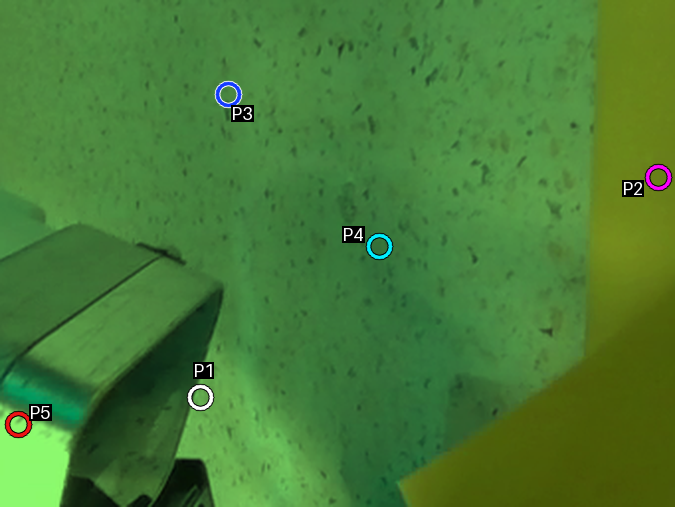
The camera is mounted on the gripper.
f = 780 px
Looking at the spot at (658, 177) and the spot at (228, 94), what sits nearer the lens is the spot at (658, 177).
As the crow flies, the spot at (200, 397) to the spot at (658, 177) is two hundred eight millimetres.
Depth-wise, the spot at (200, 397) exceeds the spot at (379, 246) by one hundred eleven millimetres.
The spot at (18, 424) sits eighty-four millimetres from the camera.
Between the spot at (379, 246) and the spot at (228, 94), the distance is seventy-eight millimetres.
